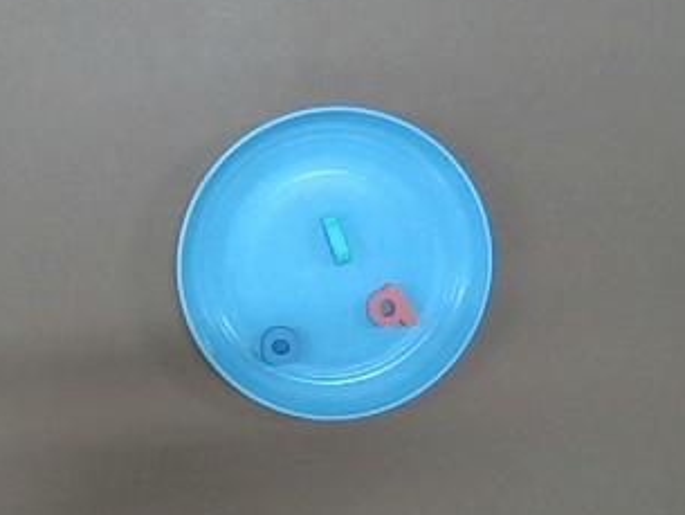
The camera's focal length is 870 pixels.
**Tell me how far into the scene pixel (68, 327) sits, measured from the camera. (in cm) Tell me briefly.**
From the viewpoint of this photo, pixel (68, 327) is 55.2 cm away.

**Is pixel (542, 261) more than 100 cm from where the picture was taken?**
No

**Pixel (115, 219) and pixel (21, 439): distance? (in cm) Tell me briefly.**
The vector from pixel (115, 219) to pixel (21, 439) has a length of 16.2 cm.

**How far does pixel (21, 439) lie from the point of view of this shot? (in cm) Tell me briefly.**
Seen from the camera, pixel (21, 439) lies at a depth of 55.7 cm.

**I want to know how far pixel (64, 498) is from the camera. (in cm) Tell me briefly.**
The distance from the camera to pixel (64, 498) is 56.6 cm.

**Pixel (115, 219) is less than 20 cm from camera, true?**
No

